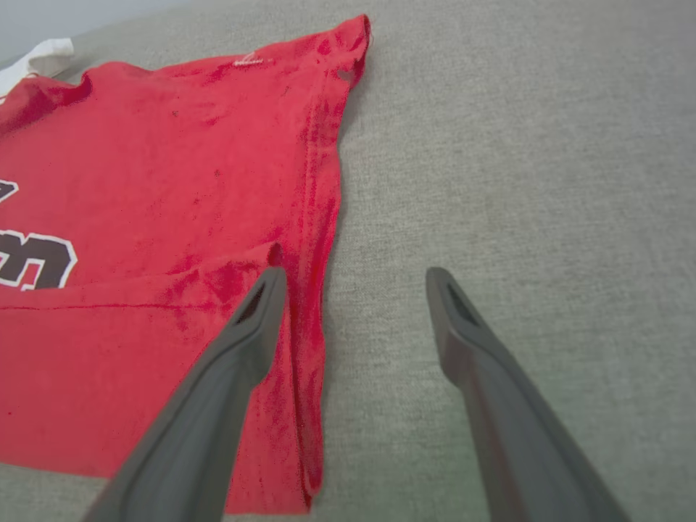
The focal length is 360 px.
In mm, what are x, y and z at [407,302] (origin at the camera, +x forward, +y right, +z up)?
(142, 24, -17)

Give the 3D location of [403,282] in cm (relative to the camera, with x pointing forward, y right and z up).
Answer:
(14.5, 2.3, -0.9)

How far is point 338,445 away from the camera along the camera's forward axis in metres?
0.128

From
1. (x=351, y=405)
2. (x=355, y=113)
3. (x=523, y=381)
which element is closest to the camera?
(x=523, y=381)

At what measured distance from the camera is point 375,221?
6.23 inches

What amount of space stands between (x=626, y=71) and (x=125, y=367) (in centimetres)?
28.1

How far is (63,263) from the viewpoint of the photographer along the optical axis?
179mm

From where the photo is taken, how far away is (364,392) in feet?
0.433

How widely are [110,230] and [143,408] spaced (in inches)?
3.79

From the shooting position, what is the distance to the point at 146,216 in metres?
0.184

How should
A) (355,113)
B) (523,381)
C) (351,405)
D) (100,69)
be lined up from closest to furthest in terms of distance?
1. (523,381)
2. (351,405)
3. (355,113)
4. (100,69)

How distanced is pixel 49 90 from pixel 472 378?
1.066 feet

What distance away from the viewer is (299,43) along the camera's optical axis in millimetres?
213

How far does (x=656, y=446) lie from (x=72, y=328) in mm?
235

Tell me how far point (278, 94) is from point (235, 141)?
0.039 meters

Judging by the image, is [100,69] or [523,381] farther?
[100,69]

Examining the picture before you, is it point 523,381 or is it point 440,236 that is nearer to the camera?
point 523,381

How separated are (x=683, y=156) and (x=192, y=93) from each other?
0.877ft

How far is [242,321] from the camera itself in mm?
85

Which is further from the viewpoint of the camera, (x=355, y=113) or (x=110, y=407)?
(x=355, y=113)

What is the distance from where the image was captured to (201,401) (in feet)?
0.216

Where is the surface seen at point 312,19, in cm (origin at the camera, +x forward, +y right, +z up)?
(25.5, -2.6, 17.7)

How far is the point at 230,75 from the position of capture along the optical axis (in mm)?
226
